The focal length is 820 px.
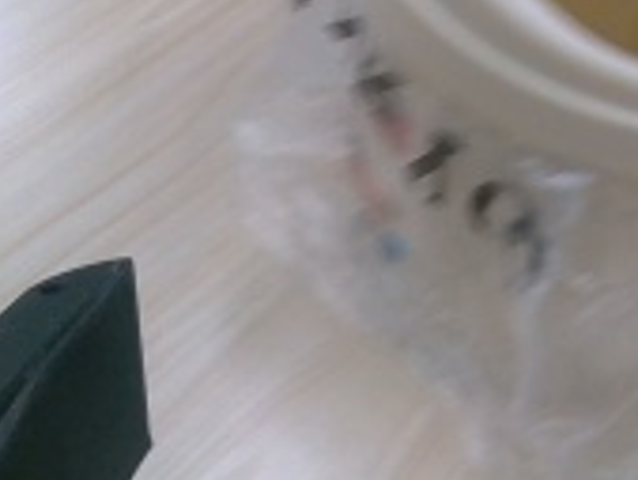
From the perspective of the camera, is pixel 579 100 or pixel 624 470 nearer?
pixel 579 100

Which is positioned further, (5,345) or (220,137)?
(220,137)

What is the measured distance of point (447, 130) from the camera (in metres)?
0.18

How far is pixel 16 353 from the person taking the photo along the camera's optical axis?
0.08 metres

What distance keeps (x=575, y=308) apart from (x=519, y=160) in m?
0.04

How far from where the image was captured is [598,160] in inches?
6.32

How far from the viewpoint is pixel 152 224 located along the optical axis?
0.29 meters

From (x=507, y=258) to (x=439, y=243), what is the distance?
0.02 m

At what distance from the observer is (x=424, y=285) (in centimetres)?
21.5

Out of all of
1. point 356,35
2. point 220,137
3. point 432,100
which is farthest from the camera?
point 220,137

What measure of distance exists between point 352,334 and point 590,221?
112 millimetres

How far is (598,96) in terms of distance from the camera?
15.1 centimetres

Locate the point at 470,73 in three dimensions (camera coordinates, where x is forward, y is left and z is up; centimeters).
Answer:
(16.3, -3.0, 3.3)

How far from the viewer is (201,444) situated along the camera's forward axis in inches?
9.66

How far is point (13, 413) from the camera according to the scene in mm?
72

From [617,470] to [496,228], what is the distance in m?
0.10

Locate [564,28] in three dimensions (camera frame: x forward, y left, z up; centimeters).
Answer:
(14.8, -4.5, 3.9)

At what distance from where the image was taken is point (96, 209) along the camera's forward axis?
29.4cm

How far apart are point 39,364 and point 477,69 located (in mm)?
110

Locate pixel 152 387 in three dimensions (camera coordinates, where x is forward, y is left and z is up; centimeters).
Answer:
(25.6, 5.1, -4.5)

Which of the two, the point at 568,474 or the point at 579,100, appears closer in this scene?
the point at 579,100

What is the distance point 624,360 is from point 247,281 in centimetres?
12.8

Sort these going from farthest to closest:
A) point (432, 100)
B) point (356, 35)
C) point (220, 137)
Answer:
point (220, 137) → point (356, 35) → point (432, 100)
